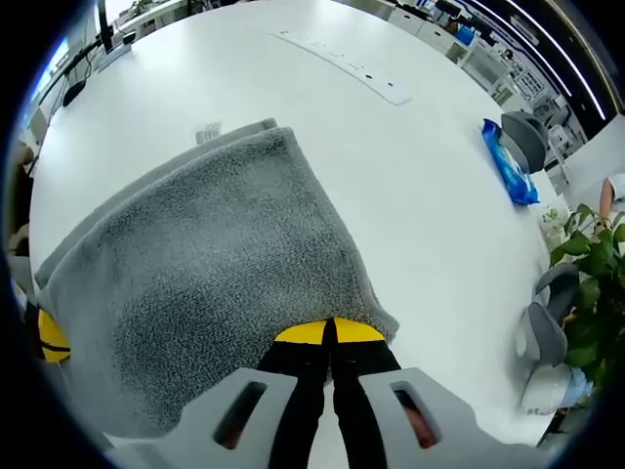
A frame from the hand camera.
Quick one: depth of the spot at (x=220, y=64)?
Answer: ~18.3 cm
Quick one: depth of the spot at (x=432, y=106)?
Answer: ~24.3 cm
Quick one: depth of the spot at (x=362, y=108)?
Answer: ~19.6 cm
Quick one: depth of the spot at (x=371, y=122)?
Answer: ~19.1 cm
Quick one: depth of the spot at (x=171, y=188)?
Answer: ~11.6 cm
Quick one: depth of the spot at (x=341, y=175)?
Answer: ~16.0 cm
